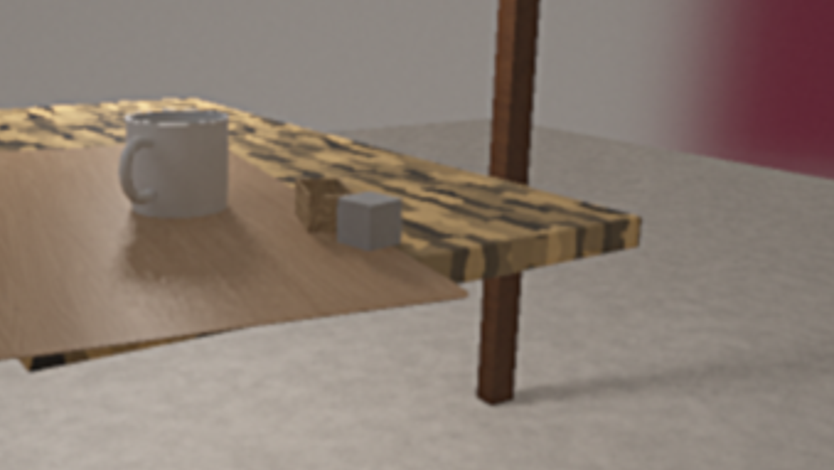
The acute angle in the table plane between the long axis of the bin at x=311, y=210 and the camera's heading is 17 degrees.
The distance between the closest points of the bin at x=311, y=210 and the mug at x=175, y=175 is 61 millimeters.
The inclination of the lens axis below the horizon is 15 degrees.
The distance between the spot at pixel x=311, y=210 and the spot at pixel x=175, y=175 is 123 millimeters.
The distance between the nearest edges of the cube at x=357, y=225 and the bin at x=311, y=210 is 13 millimeters.
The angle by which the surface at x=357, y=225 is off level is 90 degrees.
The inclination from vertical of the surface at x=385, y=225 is 0 degrees.
